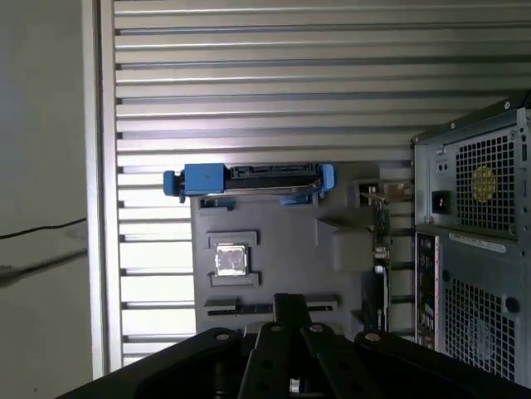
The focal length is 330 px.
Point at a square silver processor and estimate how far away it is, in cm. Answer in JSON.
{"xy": [231, 257], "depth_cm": 36.1}
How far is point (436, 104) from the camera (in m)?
0.377
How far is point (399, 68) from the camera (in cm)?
37.6
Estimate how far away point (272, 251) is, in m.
0.372
